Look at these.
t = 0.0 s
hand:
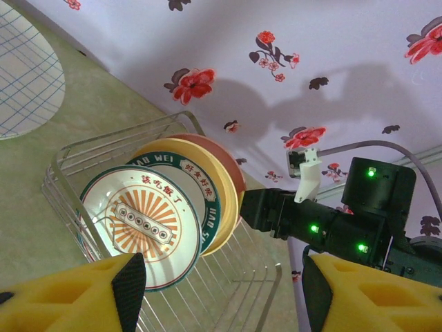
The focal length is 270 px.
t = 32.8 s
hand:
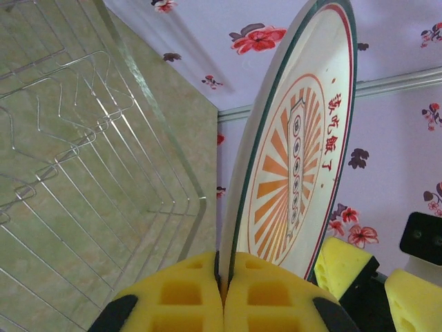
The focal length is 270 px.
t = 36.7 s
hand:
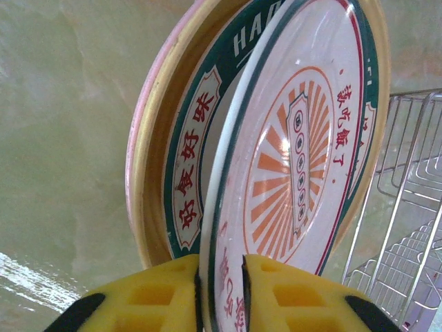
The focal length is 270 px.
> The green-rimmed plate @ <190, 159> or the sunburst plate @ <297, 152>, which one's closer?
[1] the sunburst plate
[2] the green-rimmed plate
2
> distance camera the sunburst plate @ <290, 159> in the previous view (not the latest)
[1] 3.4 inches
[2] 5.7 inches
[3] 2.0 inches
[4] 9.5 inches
2
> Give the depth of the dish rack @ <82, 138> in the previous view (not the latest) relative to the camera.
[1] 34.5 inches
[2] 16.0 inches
2
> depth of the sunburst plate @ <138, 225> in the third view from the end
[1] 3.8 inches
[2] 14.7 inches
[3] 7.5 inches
2
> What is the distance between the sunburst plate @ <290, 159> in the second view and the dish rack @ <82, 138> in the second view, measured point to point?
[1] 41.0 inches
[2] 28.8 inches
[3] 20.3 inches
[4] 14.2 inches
4
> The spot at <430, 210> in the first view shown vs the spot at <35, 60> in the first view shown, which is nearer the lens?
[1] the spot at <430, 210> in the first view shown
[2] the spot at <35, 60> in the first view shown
2
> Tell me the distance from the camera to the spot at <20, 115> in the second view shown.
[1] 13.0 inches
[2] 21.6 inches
1
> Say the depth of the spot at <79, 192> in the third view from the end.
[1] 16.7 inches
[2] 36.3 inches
1
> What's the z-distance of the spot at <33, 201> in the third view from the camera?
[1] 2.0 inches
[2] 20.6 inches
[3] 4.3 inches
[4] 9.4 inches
3
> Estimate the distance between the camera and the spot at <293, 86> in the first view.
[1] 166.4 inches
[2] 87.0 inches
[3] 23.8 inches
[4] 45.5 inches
3
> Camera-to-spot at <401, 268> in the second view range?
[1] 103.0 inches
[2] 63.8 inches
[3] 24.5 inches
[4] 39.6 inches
3
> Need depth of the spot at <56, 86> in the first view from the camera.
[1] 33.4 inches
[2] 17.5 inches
2
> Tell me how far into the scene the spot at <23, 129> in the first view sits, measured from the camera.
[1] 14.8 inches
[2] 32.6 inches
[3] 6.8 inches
1
